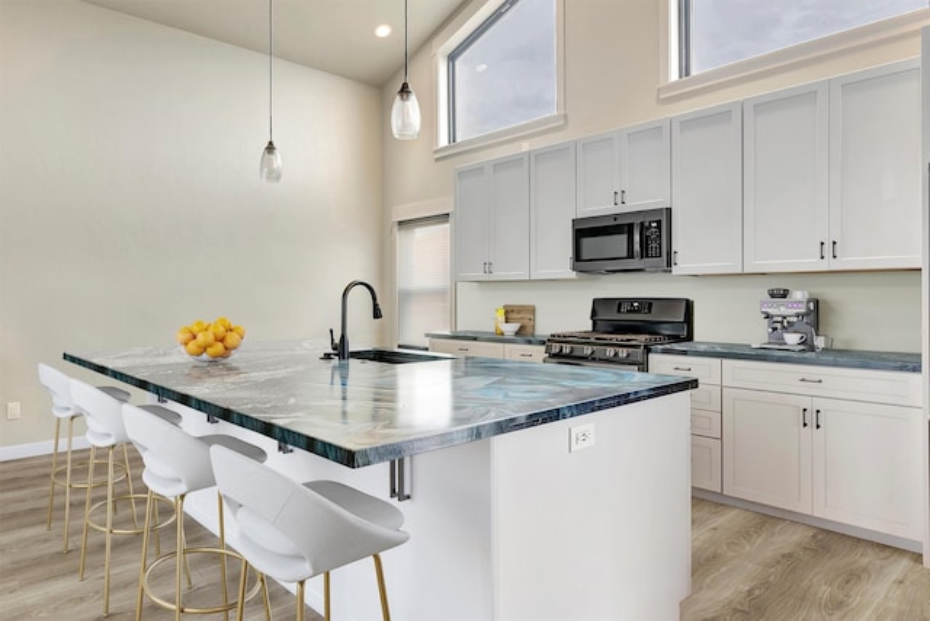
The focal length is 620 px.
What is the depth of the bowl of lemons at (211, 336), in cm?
283.4
